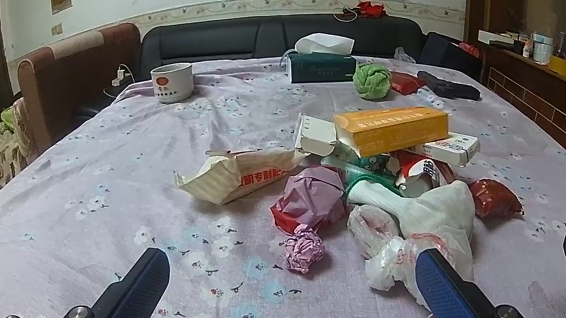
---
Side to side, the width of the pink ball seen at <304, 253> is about 3.0 cm.
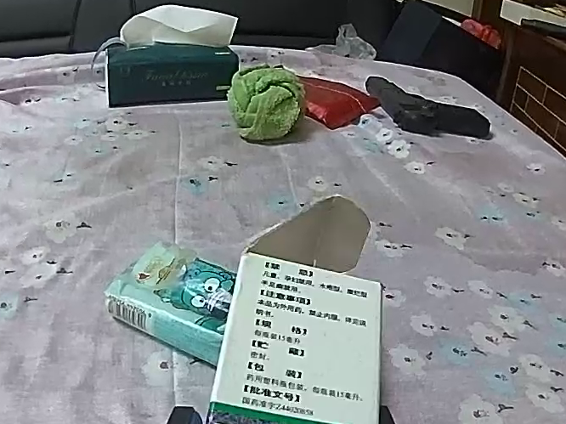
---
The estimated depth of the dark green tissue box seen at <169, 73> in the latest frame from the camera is 51.1 cm.
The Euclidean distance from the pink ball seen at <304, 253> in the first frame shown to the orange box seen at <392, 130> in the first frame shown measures 12.9 cm.
